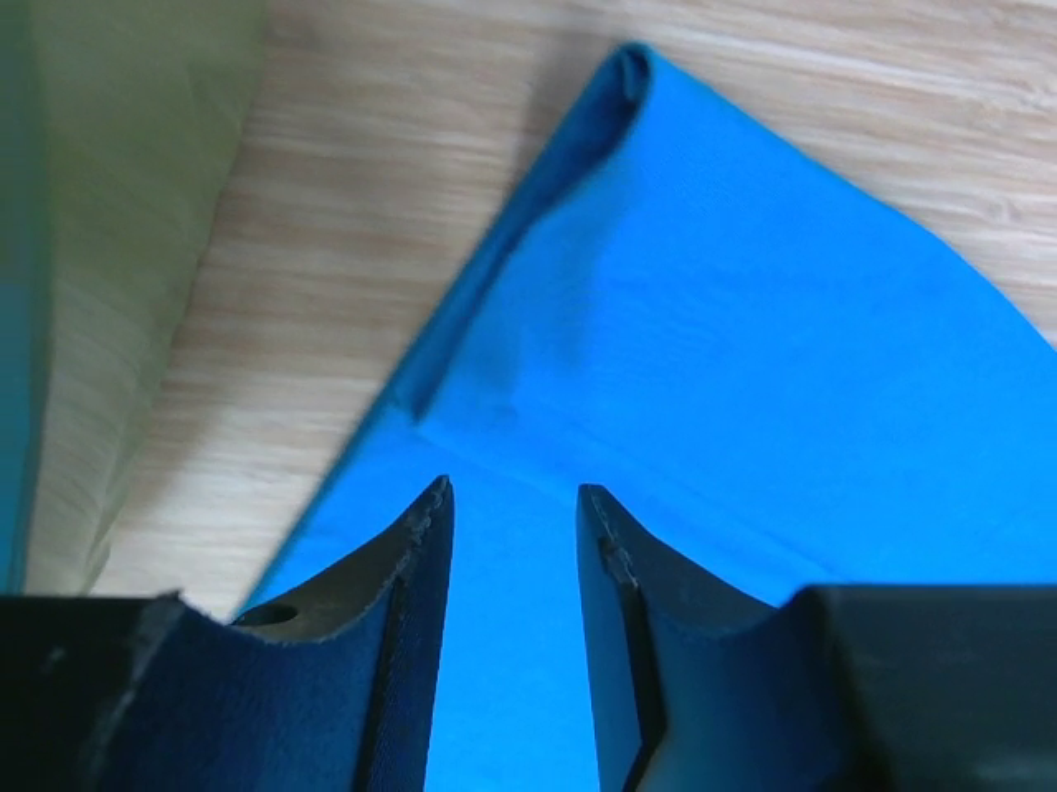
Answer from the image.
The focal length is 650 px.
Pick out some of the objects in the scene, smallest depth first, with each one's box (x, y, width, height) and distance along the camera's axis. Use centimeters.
- green plastic bag: [0, 0, 264, 592], 14.1 cm
- blue cloth: [254, 45, 803, 745], 19.2 cm

